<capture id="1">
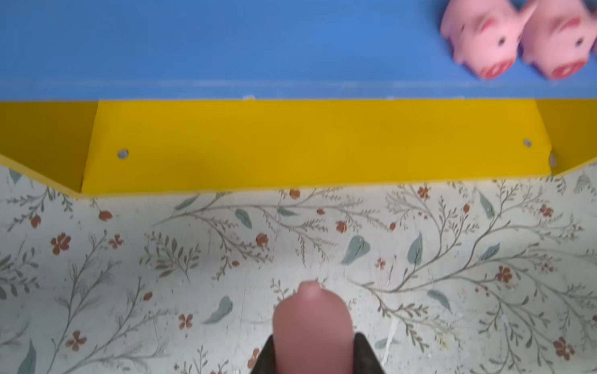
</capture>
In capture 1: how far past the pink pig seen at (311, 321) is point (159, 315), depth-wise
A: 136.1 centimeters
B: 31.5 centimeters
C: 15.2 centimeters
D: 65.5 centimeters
C
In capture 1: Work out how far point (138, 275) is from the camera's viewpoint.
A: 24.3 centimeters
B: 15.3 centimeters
A
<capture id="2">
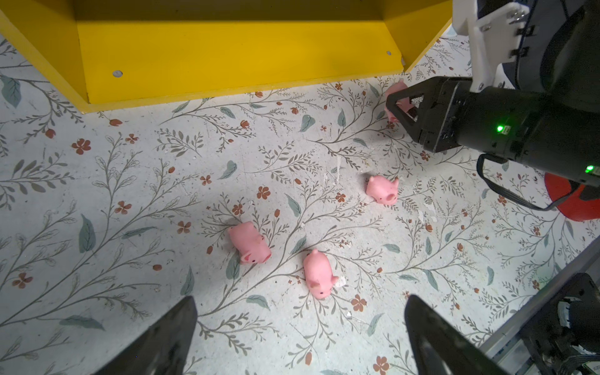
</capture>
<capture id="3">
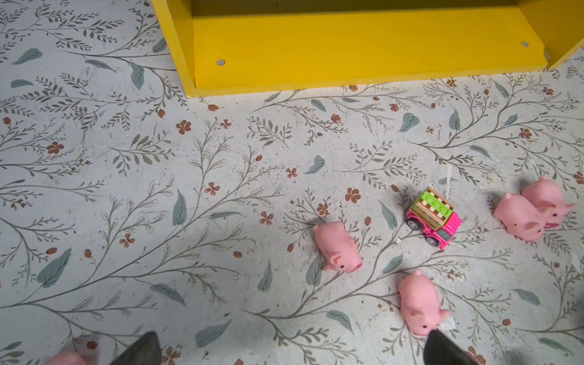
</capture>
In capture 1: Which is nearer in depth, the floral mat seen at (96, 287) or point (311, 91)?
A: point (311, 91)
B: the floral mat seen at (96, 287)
A
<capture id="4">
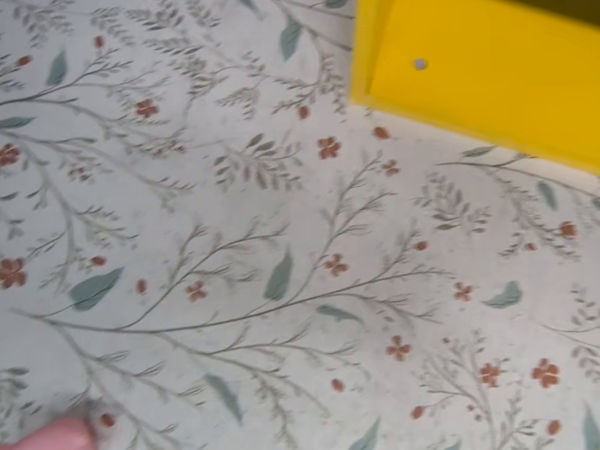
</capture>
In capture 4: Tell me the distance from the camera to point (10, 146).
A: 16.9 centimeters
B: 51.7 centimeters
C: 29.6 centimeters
C
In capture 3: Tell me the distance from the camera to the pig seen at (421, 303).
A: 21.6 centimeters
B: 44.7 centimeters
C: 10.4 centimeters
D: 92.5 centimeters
A
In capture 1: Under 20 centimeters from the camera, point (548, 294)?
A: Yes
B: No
B
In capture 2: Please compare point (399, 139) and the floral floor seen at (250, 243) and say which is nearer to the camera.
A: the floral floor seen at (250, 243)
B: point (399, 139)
A
